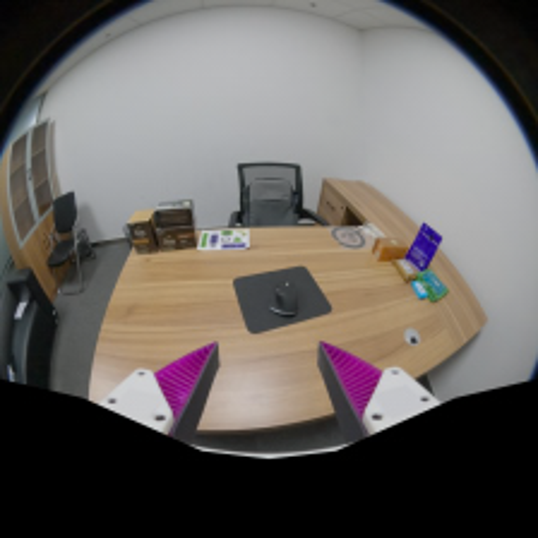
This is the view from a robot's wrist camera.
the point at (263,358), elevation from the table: 0 millimetres
